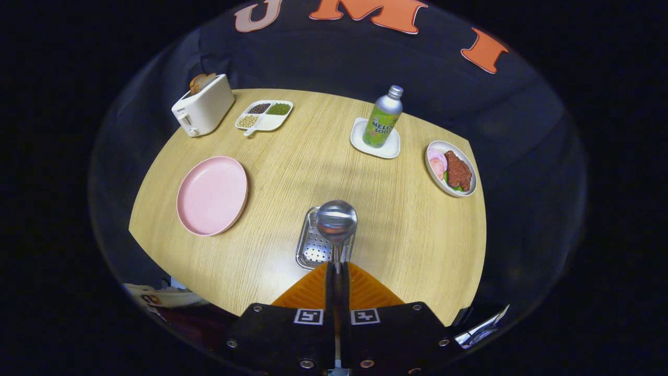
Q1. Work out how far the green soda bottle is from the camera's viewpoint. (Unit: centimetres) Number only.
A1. 29.8

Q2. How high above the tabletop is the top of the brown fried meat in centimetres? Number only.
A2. 3.6

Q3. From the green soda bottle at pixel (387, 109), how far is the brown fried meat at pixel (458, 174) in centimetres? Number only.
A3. 29.0

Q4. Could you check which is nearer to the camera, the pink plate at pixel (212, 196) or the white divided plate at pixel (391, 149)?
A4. pink plate

